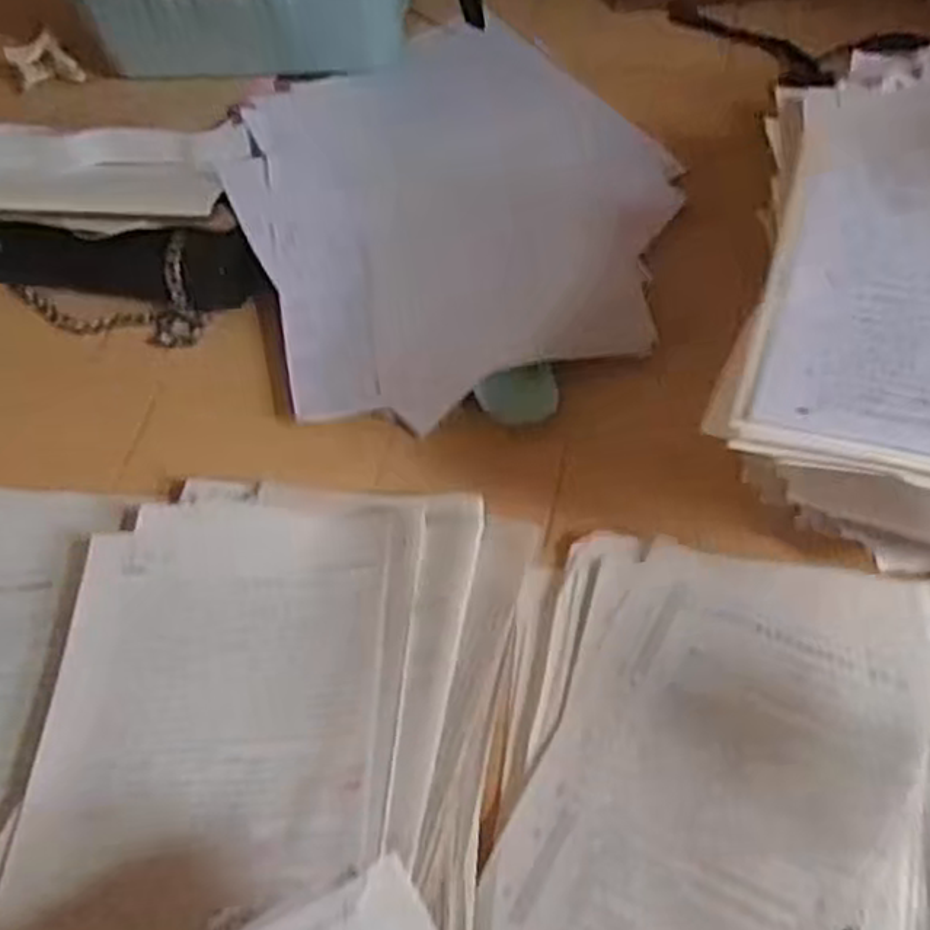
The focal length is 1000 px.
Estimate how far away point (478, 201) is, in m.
0.757
